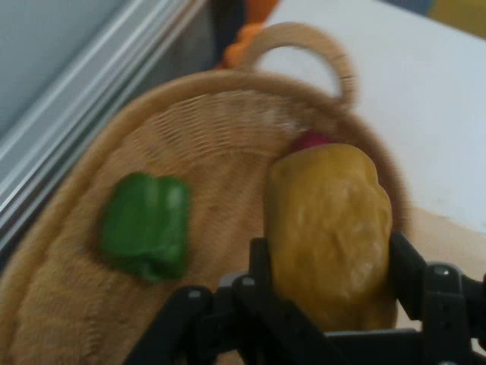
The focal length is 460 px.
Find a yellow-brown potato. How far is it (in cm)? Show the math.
Position in the image: (328, 224)
Edge pixels: (268, 240), (389, 234)
Apparent size = √((389 − 268)² + (240 − 234)²) = 121 px
Physical size ≈ 4.4 cm
Depth = focal length × physical size / apparent size = 460 × 4.4 / 121 = 16.7 cm
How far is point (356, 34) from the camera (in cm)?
54.9
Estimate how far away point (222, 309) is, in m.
0.13
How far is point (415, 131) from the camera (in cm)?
48.3
